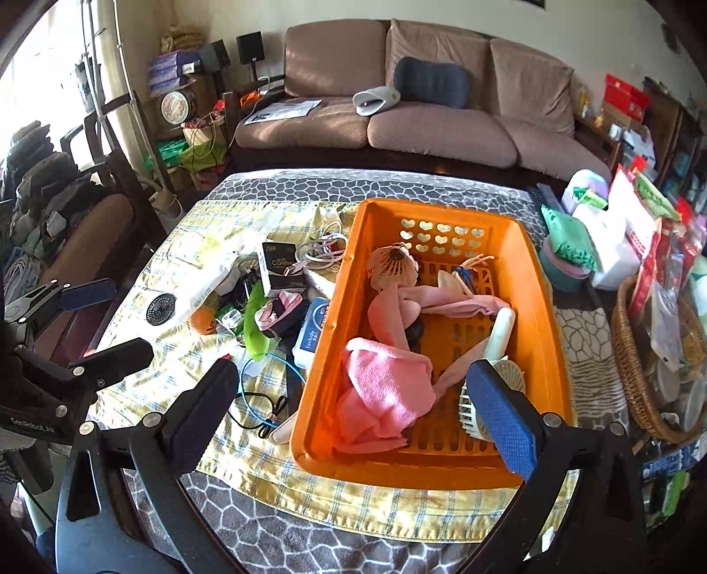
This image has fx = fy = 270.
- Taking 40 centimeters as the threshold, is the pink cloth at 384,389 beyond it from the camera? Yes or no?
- no
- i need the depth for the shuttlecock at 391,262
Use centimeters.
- approximately 35 centimeters
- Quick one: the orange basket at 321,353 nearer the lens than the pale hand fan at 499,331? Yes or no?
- yes
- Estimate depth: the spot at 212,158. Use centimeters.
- approximately 120 centimeters
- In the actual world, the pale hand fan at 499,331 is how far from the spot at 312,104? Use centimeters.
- approximately 127 centimeters
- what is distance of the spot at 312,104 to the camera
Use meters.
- approximately 1.09 meters
